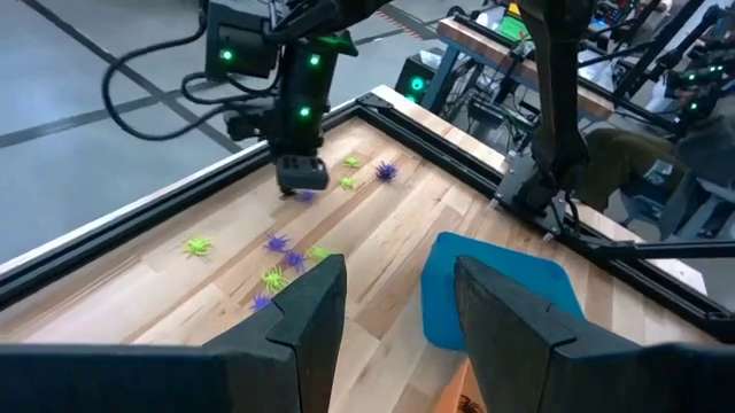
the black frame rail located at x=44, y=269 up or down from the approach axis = down
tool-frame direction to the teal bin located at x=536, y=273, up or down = down
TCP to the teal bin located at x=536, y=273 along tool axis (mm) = 338
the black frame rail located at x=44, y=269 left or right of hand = left
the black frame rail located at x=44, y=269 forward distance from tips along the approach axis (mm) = 194
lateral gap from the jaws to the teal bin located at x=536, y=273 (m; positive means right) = +0.21
